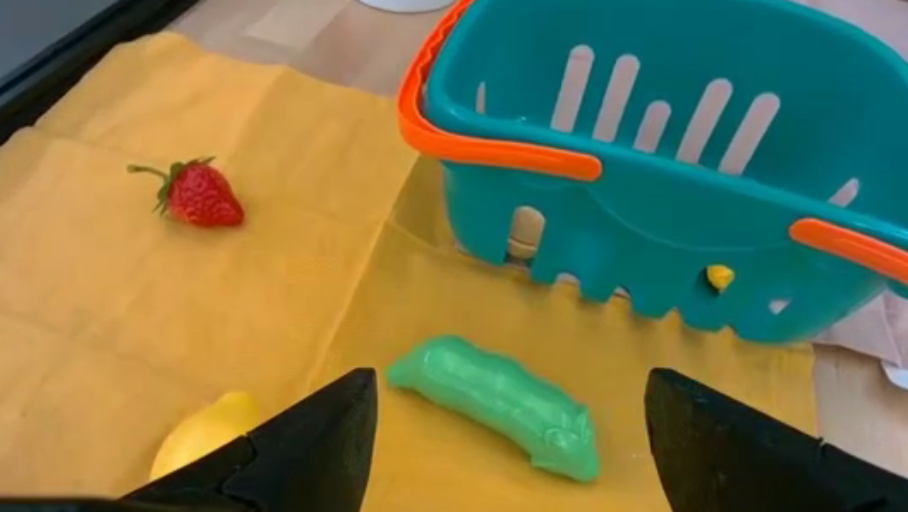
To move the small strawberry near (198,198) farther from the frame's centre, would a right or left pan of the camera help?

Right

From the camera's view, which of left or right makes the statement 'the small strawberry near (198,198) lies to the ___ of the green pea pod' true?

Left

